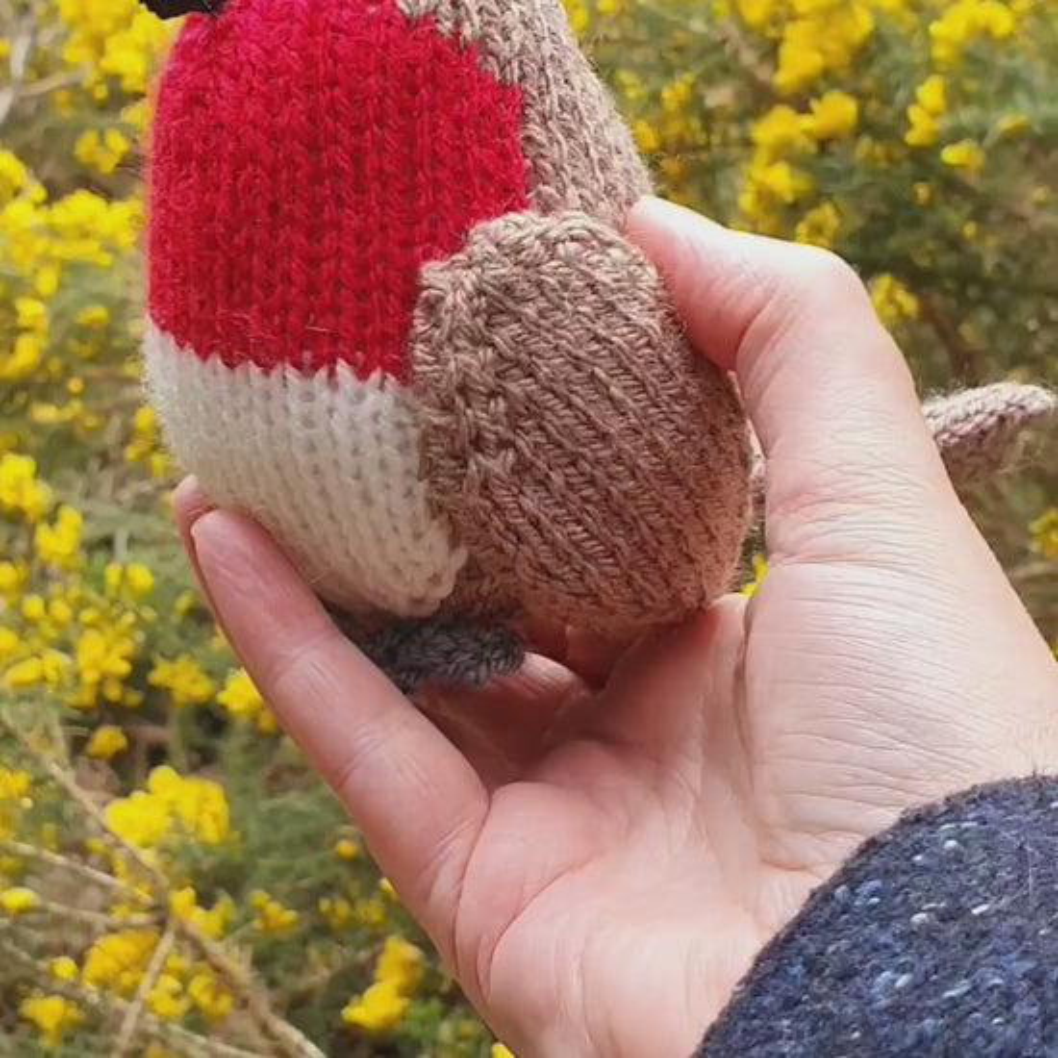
The direct distance between the spot at [214, 462] and the knitted bird foot at [439, 649] works out to 4.6 cm.
The z-distance from the camera to the knitted bird foot at [439, 649] is 37.4 cm.
From the lens, the brown knitted wing at [574, 431] is about 35.3 cm away.
The real-world distance between the brown knitted wing at [574, 431] and the spot at [160, 301] is approximately 6.9 cm.
The z-distance from the camera to the spot at [822, 306] is 37.3 cm.
The actual distance between the spot at [822, 306] and the spot at [243, 268] is close to 9.1 cm.
